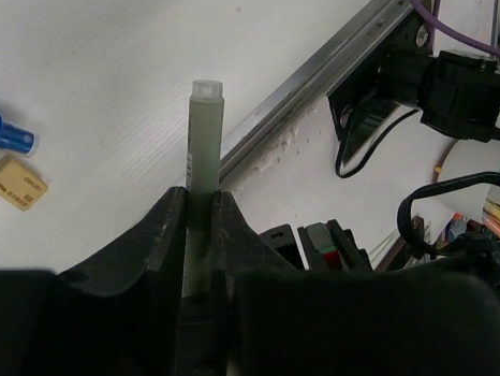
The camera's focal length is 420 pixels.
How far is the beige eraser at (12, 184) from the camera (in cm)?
25.0
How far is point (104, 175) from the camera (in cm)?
31.1
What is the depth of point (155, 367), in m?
0.080
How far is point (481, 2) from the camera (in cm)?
63.1
